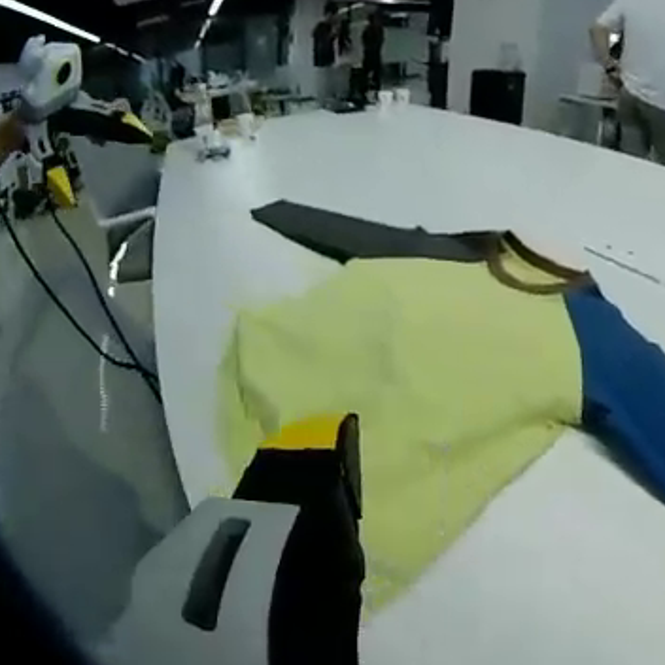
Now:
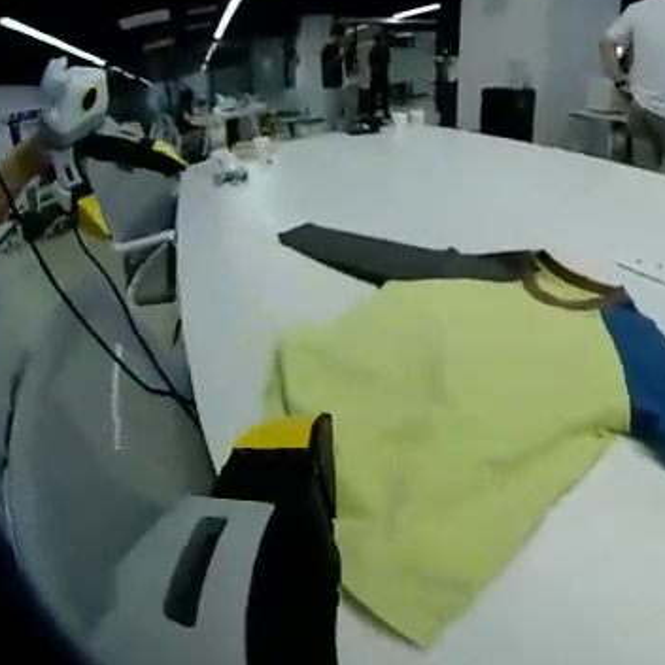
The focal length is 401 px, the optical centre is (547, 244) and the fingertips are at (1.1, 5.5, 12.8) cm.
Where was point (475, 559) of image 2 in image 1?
[412, 543]
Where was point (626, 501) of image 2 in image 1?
[574, 494]
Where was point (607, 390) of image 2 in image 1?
[562, 378]
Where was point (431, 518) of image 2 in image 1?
[370, 499]
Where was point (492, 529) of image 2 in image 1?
[430, 515]
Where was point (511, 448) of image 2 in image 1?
[453, 434]
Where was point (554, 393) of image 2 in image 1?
[506, 379]
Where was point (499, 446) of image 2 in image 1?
[444, 431]
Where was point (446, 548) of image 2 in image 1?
[383, 530]
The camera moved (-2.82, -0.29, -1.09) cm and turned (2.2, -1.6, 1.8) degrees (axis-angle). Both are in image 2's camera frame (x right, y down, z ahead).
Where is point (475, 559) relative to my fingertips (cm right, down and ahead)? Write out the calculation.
Match in image 1: (412, 543)
Lens distortion: too large to triangulate
Depth by eye ~ 19.0 cm
Right of the camera ~ -4.5 cm
Down from the camera ~ 19.7 cm
Offset = (right, down, depth) - fingertips = (-4.5, 19.7, 19.0) - (1.1, 5.5, 12.8) = (-5.6, 14.2, 6.2) cm
Would the fingertips close on that exact spot? no
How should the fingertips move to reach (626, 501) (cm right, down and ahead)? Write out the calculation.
Match in image 1: (574, 494)
Lens distortion: too large to triangulate
Depth by eye ~ 24.7 cm
Right of the camera ~ 5.8 cm
Down from the camera ~ 18.9 cm
Offset = (right, down, depth) - fingertips = (5.8, 18.9, 24.7) - (1.1, 5.5, 12.8) = (4.7, 13.4, 11.9) cm
Would the fingertips close on that exact spot? no
